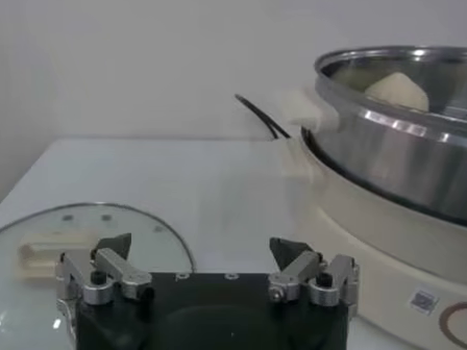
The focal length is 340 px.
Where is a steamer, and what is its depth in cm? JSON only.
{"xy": [432, 153], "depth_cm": 23.6}
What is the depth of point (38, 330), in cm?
34.2
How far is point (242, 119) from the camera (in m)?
0.695
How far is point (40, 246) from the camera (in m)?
0.358
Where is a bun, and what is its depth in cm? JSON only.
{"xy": [400, 91], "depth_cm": 38.7}
